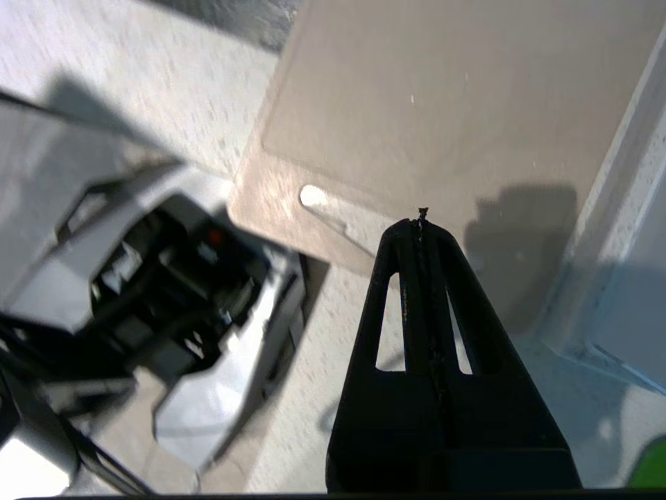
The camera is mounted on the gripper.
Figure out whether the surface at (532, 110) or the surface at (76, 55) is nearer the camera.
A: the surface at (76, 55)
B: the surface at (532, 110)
B
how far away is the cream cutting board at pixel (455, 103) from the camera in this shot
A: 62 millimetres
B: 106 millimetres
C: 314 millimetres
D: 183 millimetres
C
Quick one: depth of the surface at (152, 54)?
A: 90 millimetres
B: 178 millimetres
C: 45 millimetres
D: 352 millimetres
D
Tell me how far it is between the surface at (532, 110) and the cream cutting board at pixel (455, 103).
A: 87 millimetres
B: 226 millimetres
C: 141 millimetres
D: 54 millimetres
D
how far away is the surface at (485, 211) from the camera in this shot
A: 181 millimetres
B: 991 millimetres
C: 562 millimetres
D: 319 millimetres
D
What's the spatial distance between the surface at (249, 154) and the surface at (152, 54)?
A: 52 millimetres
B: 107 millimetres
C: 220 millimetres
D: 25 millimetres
B
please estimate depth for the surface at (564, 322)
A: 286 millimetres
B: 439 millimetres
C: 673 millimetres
A
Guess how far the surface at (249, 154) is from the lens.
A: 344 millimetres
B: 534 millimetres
A
